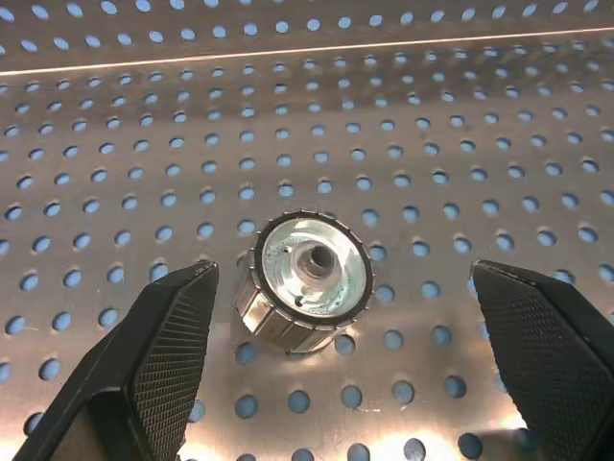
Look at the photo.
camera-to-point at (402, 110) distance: 185 millimeters
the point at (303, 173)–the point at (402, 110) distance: 63 millimeters
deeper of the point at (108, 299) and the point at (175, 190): The point at (175, 190)
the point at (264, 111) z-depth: 184 millimeters
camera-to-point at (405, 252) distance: 143 millimeters
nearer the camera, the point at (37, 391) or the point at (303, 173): The point at (37, 391)
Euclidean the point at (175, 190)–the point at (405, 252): 97 millimeters
